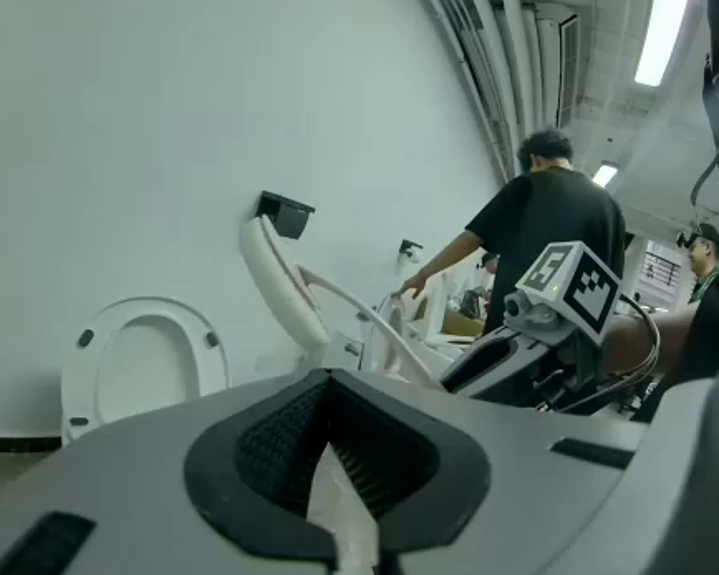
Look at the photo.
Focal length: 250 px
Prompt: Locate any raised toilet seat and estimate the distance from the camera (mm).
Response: (143, 365), 425 mm

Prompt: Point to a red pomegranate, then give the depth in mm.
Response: Not visible.

